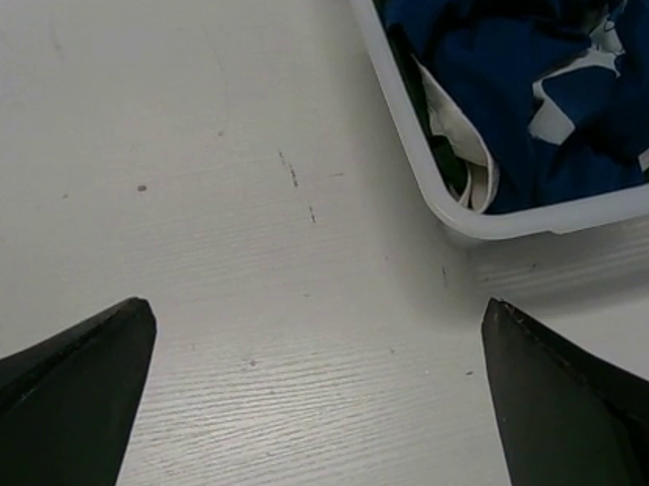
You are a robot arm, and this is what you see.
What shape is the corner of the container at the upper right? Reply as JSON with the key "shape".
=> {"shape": "rounded"}
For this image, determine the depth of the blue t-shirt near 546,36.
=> 36.7 cm.
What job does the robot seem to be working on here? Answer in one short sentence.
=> It seems to be handling fabric items kept in a bin, either taking them out or putting them in.
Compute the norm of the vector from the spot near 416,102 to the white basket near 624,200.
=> 13.0 cm.
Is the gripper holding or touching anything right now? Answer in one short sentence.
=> No, the gripper is open with nothing between its fingers.
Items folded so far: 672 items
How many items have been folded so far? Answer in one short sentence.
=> So far, 672 items have been folded.
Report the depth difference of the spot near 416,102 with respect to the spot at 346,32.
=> -15.7 cm.
